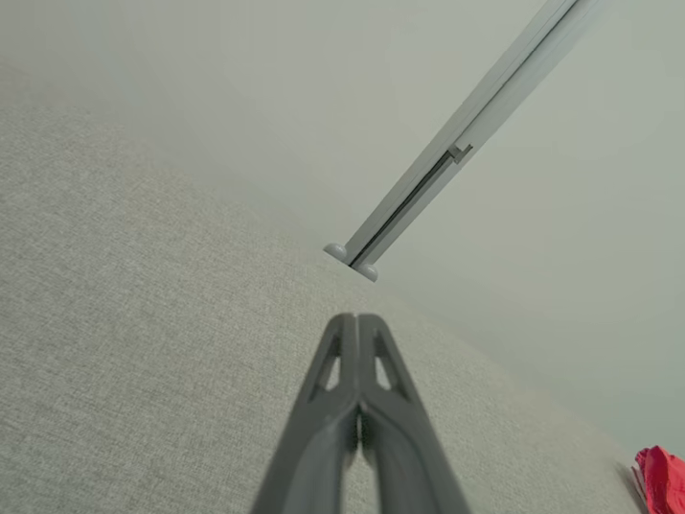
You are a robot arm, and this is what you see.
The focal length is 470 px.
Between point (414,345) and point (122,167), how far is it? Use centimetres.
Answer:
27.8 cm.
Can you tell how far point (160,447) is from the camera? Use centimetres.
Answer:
20.1 cm.
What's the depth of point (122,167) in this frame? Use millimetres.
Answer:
359 mm.
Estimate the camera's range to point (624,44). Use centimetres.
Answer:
66.7 cm.
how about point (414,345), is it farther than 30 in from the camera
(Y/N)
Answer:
N.
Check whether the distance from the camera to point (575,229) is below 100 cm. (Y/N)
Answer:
Y.
